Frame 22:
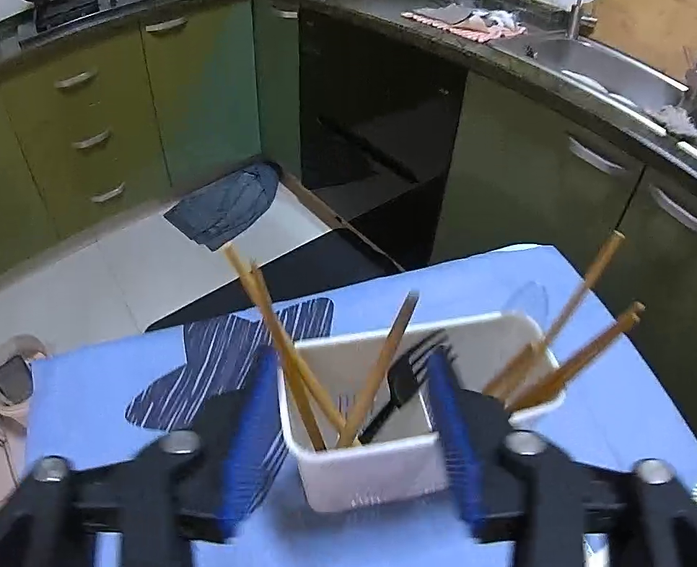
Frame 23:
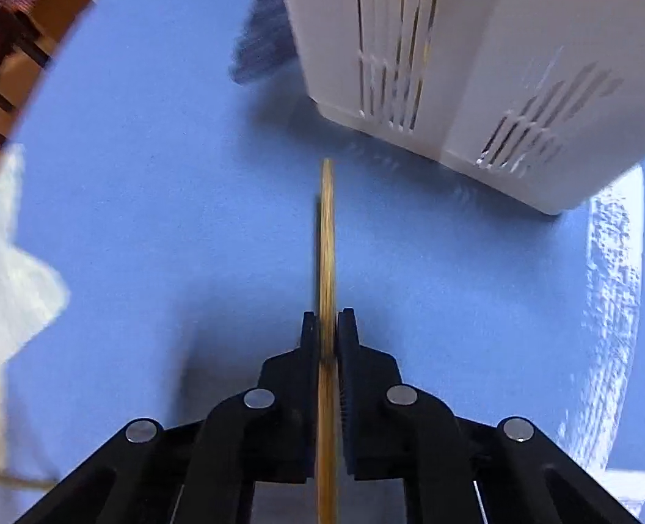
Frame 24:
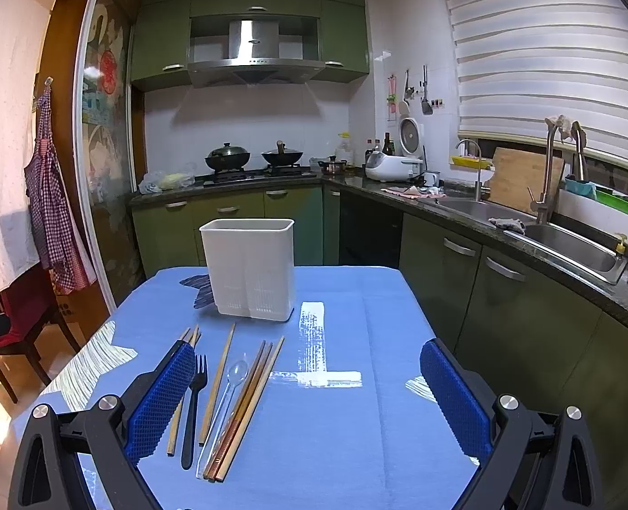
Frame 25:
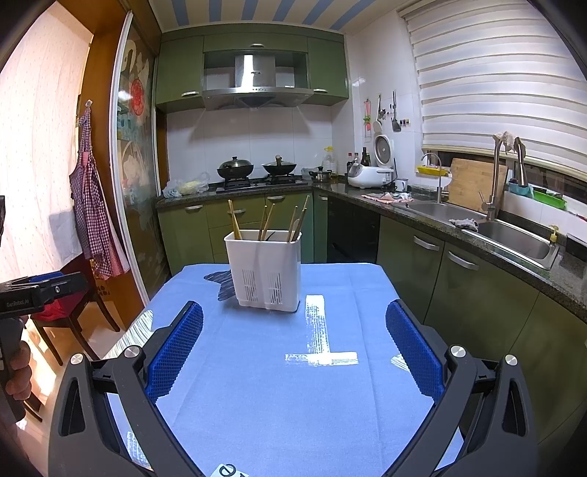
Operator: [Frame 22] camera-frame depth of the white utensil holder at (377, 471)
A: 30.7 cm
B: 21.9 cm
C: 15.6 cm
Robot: B
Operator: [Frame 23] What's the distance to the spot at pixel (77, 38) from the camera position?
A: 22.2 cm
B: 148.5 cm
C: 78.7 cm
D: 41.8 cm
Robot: A
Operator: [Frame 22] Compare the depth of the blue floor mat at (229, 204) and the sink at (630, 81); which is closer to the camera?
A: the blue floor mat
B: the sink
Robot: B
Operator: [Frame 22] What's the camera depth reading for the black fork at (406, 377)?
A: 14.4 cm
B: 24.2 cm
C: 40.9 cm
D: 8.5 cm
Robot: B
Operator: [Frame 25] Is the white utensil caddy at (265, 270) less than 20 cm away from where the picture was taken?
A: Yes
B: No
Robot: B
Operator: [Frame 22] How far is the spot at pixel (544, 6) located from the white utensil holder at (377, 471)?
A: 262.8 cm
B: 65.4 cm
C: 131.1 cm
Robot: C
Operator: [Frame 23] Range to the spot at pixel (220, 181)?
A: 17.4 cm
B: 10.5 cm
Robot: A
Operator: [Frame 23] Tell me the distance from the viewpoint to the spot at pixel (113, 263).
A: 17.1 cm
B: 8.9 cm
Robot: A
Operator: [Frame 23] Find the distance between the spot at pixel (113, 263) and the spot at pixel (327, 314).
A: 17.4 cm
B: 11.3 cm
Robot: B
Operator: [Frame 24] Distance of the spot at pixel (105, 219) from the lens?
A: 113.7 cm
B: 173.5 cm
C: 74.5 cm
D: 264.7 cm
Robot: A
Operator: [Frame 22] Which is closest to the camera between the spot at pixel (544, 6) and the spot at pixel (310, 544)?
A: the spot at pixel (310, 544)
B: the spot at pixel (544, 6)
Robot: A
